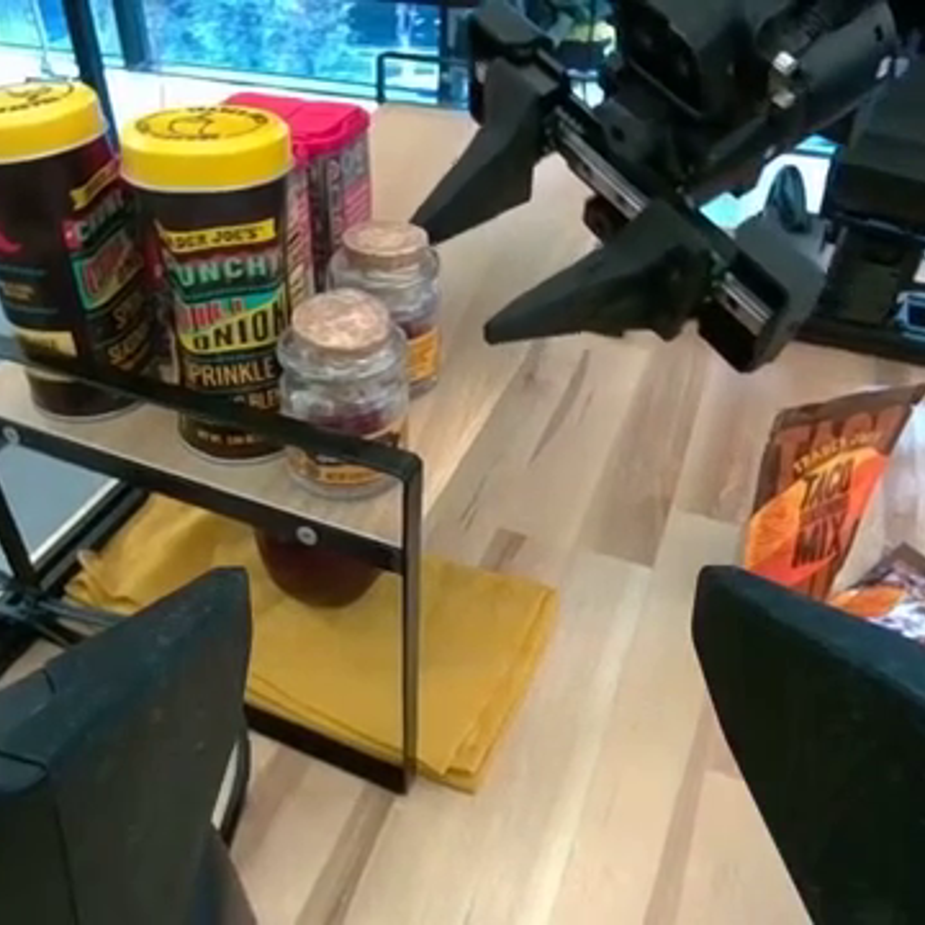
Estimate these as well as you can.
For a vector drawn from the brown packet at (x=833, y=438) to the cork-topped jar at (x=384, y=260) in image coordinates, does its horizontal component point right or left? Left.
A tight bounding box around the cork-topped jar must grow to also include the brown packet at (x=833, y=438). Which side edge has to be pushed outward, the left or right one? Right.
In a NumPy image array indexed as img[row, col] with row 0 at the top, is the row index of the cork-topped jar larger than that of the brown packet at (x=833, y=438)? No.
